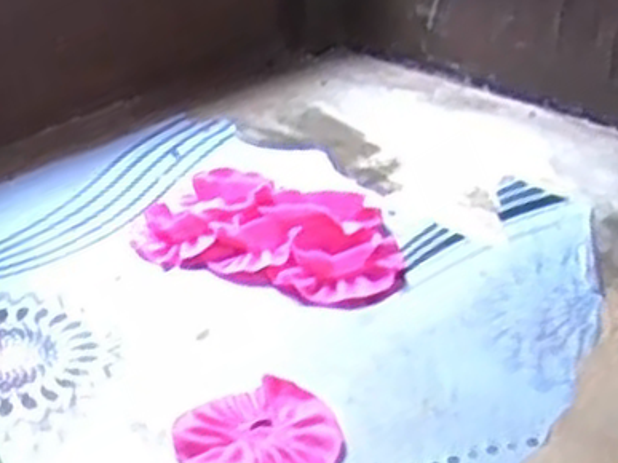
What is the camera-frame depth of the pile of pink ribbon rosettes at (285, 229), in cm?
64.9
